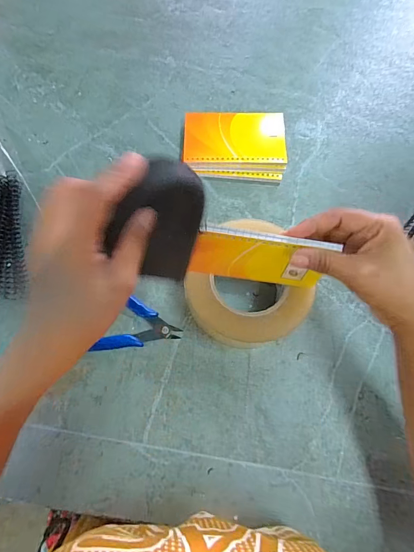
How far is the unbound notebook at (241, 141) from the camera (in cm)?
46.7
